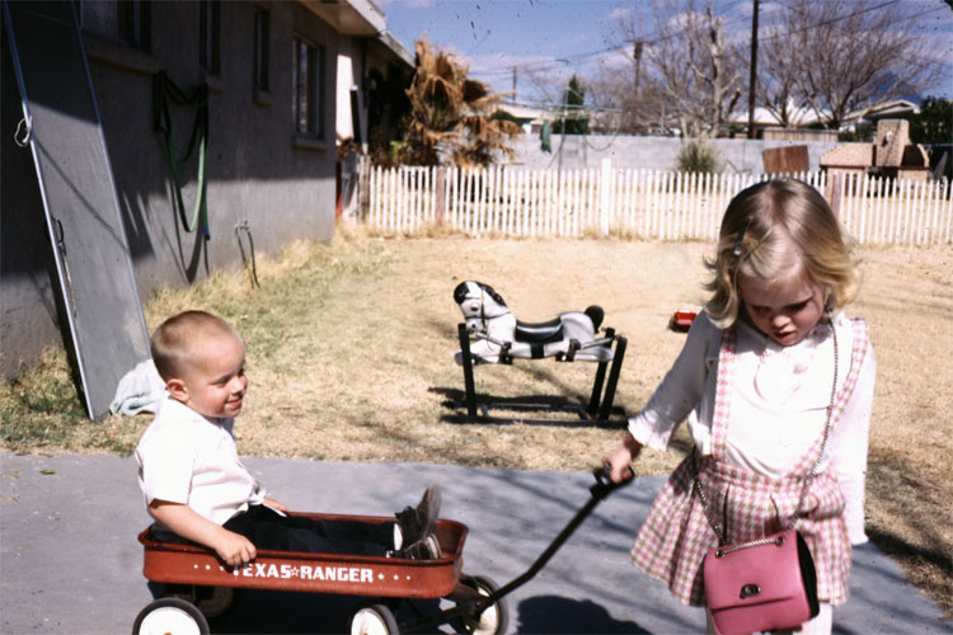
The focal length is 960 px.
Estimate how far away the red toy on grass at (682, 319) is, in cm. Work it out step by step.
Edge pixels: (669, 328), (697, 312)
Actual size ≈ 32.6 cm
Size in pixels = sqrt((697 - 669)^2 + (328 - 312)^2) = 32 px
Distance = focal length * actual size / size in pixels = 960 * 32.6 / 32 = 978.0 cm
